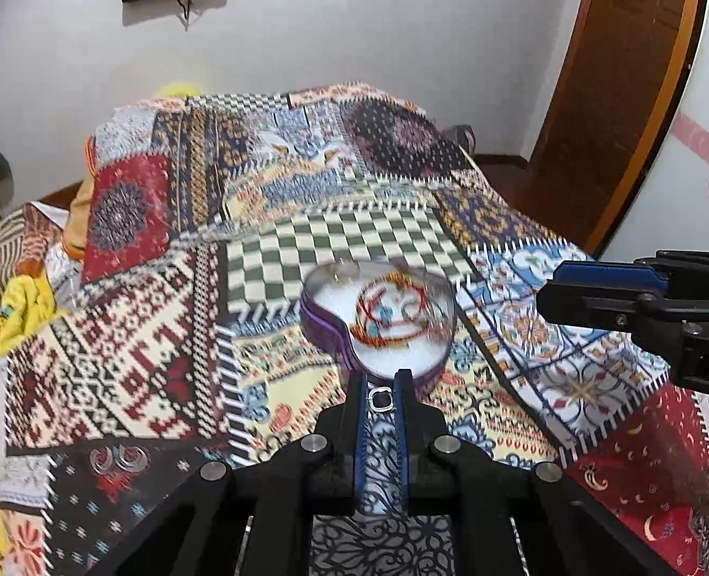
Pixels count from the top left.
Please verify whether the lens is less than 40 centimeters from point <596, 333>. yes
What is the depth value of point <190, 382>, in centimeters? approximately 18.6 centimeters
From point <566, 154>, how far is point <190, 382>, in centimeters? approximately 212.5 centimeters
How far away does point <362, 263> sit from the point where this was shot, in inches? approximately 8.8 inches
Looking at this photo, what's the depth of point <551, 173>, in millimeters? approximately 1703 millimeters
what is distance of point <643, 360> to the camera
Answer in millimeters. approximately 204 millimeters
